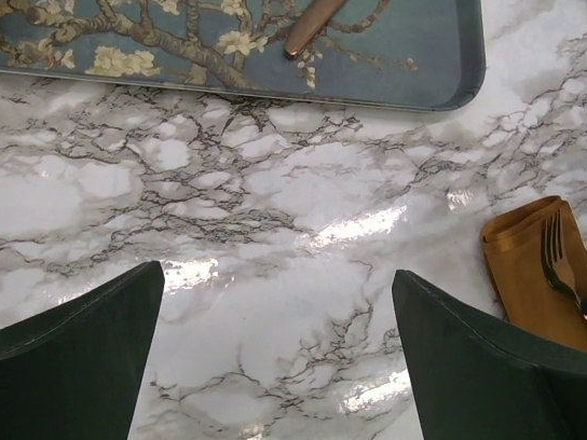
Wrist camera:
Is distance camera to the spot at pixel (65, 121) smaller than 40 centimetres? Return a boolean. true
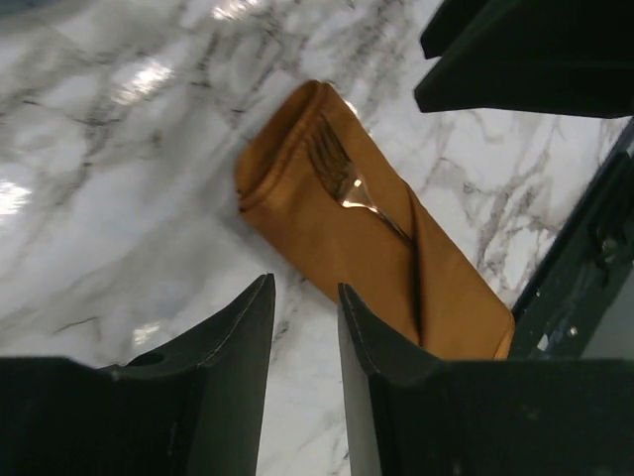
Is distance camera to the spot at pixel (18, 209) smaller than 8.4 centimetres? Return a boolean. false
